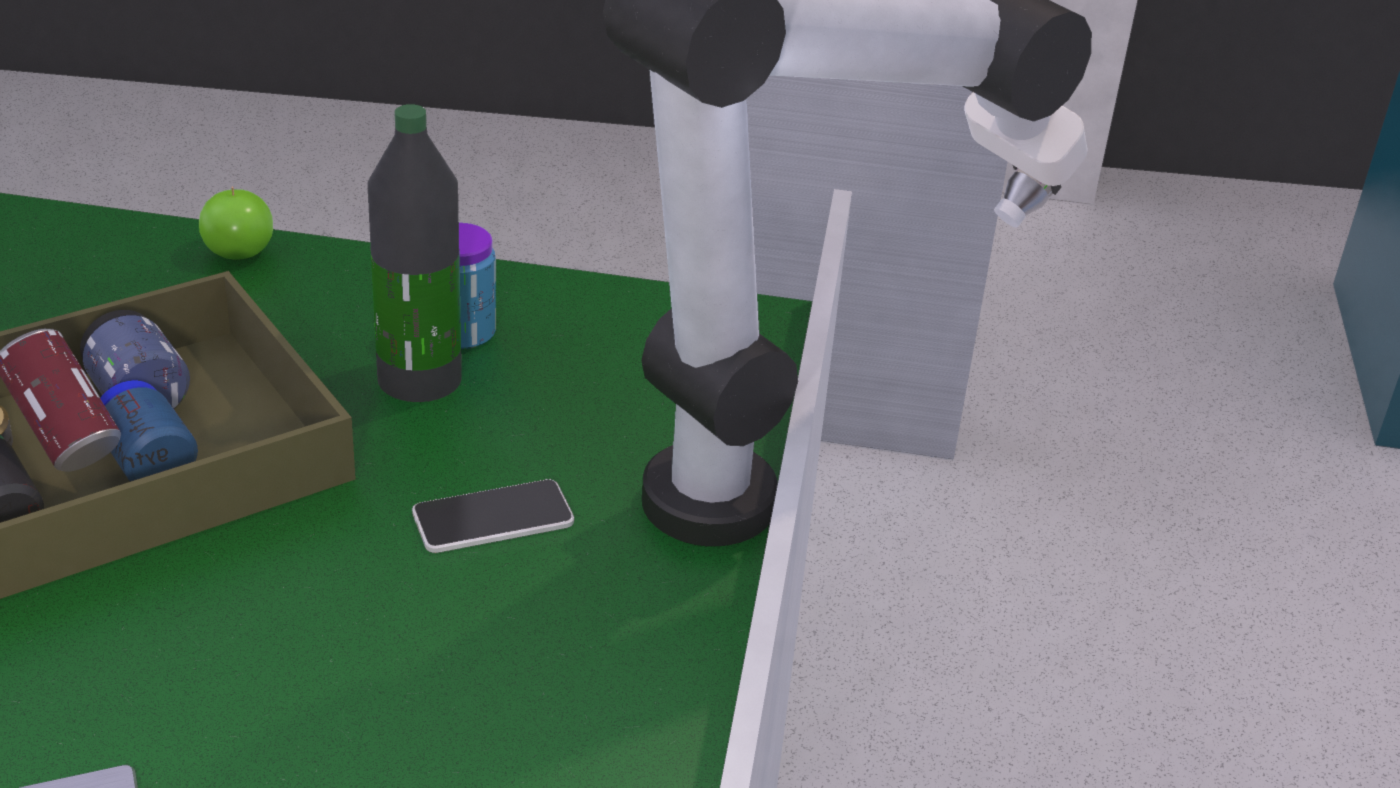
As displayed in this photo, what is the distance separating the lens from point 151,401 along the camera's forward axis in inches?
67.59

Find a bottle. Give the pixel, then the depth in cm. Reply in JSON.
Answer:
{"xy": [415, 264], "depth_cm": 176.8}

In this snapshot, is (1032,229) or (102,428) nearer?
(102,428)

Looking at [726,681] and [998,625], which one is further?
[998,625]

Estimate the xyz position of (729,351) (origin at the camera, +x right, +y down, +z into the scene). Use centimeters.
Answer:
(2.6, -3.8, 160.0)

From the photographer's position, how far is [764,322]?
2028 mm

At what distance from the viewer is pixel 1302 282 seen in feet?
12.364

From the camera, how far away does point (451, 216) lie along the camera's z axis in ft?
5.789

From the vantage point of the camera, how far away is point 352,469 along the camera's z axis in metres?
1.746

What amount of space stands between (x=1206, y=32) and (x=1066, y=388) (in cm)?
103.3

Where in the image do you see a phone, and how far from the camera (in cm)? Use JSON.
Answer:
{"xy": [492, 515], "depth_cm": 171.0}

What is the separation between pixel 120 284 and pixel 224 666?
2.093ft

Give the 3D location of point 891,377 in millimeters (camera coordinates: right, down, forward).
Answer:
(331, -29, 3109)

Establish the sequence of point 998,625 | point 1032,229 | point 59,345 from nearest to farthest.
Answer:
1. point 59,345
2. point 998,625
3. point 1032,229

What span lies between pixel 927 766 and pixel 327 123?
2.214 meters

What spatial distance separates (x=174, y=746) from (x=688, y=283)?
0.573 m

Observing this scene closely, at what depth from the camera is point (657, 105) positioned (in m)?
1.455

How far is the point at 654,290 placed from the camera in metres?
2.068

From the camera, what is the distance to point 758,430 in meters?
1.654
